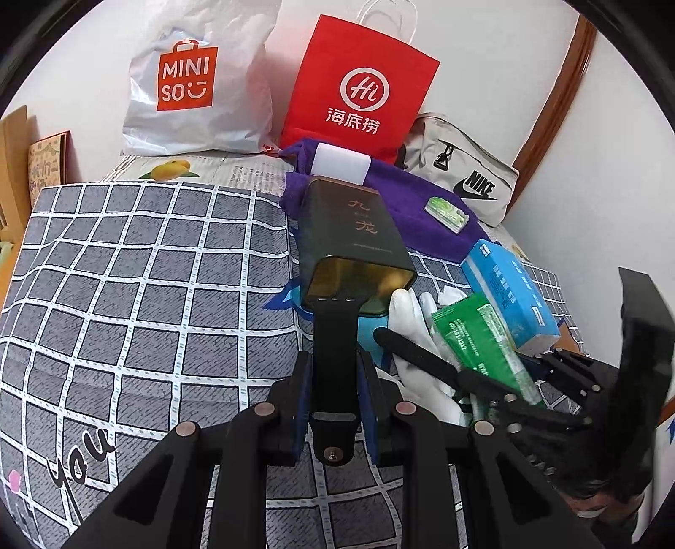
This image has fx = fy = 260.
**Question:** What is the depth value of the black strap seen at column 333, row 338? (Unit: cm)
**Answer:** about 12.4 cm

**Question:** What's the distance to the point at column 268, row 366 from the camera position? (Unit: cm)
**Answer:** about 16.2 cm

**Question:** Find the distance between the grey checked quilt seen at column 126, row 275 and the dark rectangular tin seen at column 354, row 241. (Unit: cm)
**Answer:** about 18.8 cm

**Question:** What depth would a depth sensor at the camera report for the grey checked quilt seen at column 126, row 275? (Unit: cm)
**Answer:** about 16.4 cm

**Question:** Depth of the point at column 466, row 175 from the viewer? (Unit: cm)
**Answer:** about 45.9 cm

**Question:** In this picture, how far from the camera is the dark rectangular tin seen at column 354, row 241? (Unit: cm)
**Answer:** about 18.2 cm

